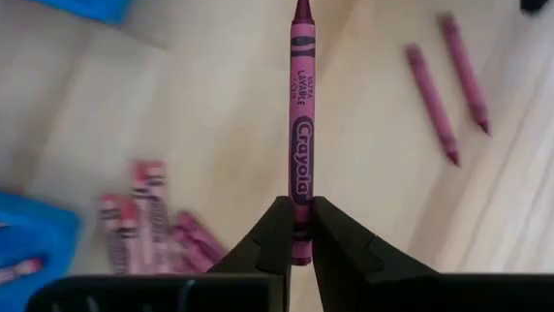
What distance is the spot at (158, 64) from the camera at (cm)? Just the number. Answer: 18.7
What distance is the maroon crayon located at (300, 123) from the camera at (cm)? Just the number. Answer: 10.1
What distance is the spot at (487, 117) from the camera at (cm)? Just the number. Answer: 23.1
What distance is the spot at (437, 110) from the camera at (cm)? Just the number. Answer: 22.3
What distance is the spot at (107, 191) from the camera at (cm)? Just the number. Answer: 18.7
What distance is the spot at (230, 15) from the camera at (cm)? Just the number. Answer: 19.2
